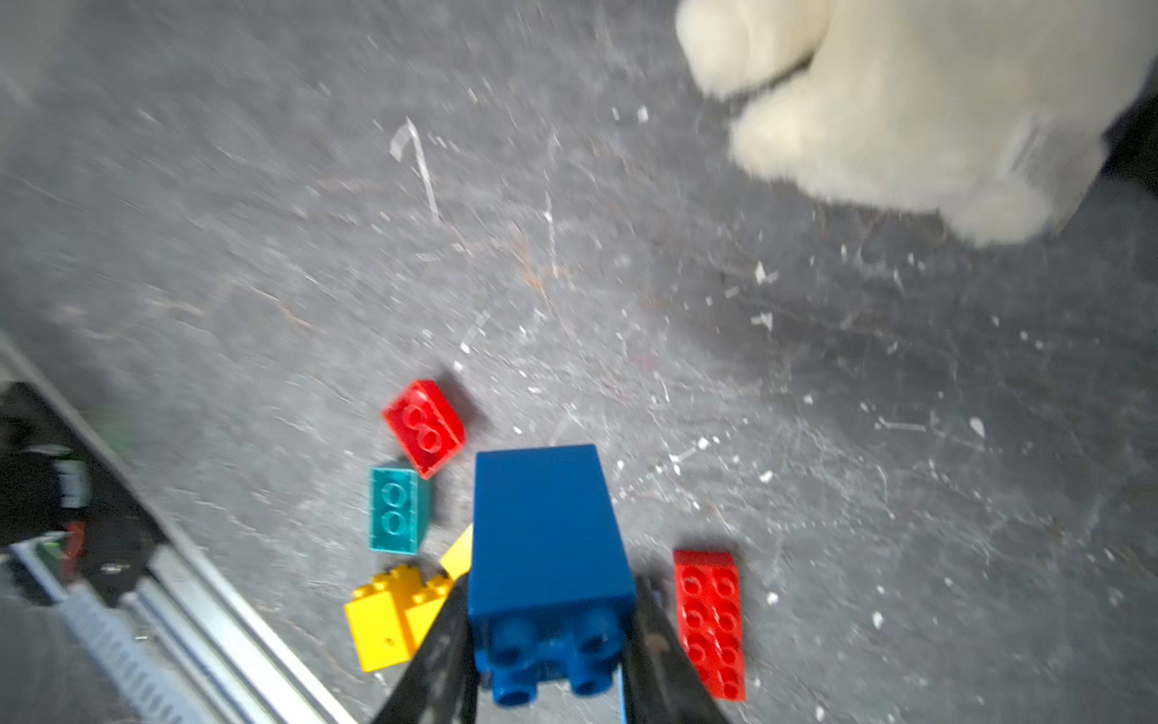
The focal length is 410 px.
Please report the distance between the lens and the blue brick at pixel <400, 491>. Measure in cm. Just the number.
Answer: 24.8
Let's figure out how wide the blue brick at pixel <400, 491> is. Measure in cm. Just the number.
Answer: 3.7
